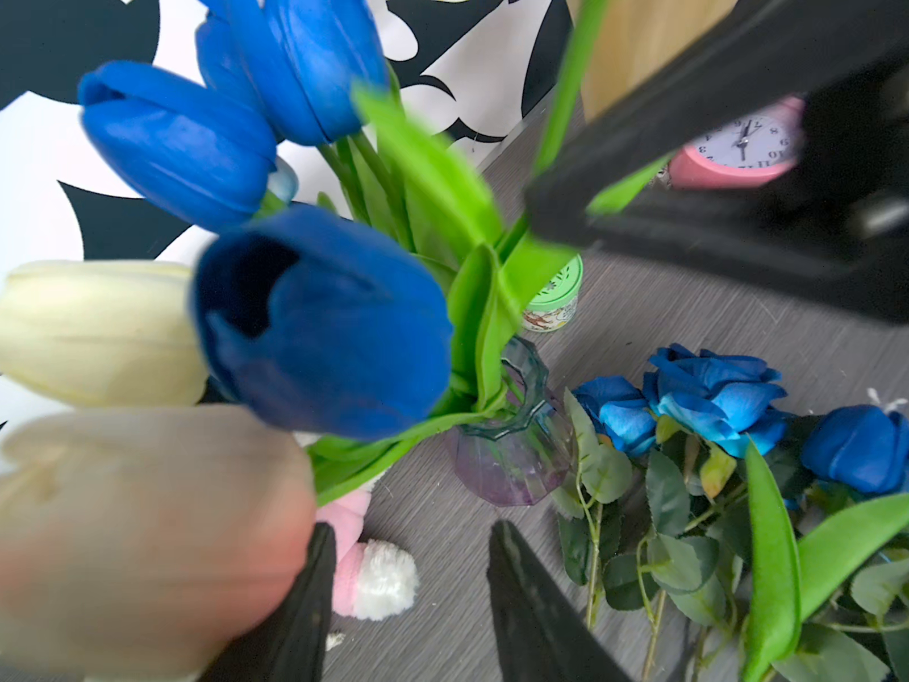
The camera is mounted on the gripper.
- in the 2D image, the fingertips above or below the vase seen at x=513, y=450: Below.
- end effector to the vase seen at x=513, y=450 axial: 10.6cm.
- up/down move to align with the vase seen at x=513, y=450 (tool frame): Down: 7.2cm.
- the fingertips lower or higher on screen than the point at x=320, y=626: Higher.
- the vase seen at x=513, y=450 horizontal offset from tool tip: Right: 6.4cm.
